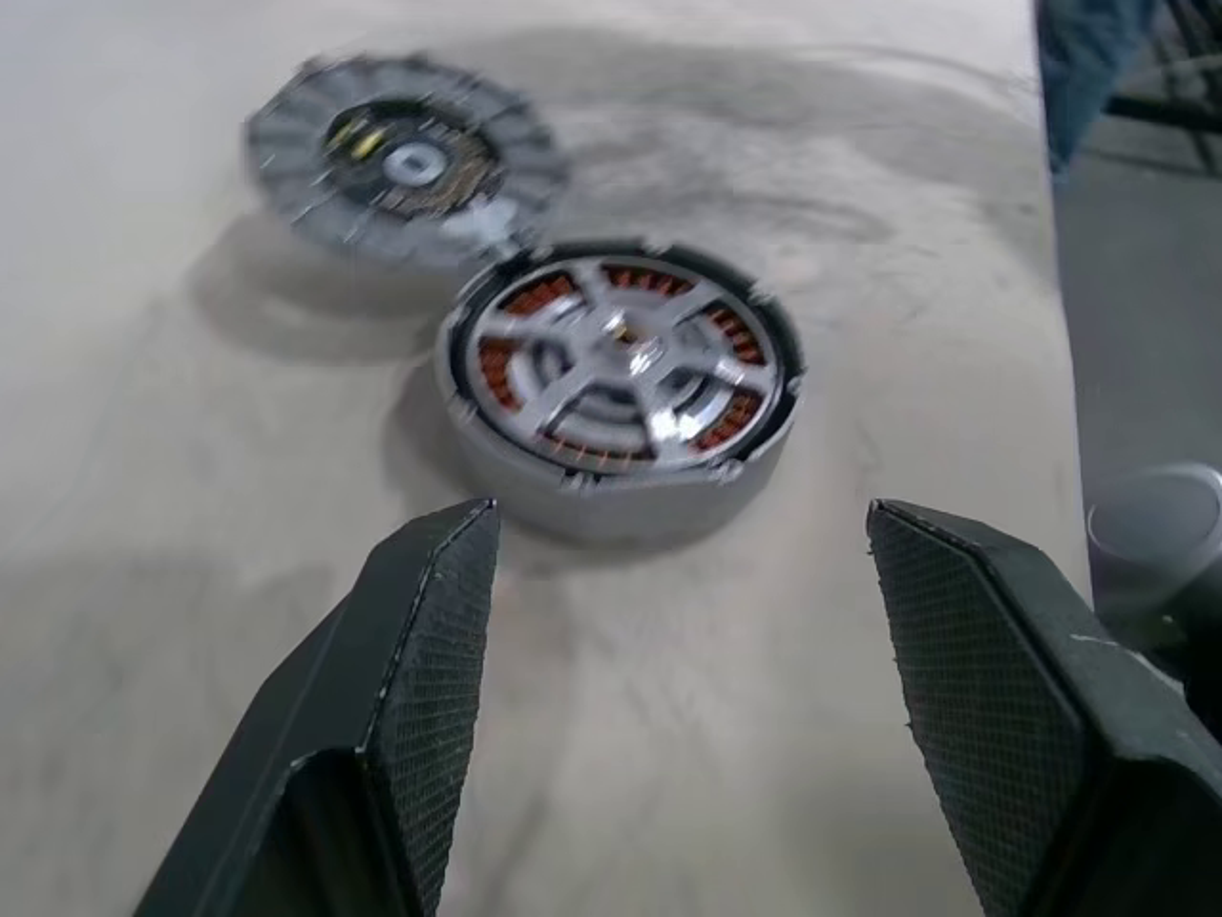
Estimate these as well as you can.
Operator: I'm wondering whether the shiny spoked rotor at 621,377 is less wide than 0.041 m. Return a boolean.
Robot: False
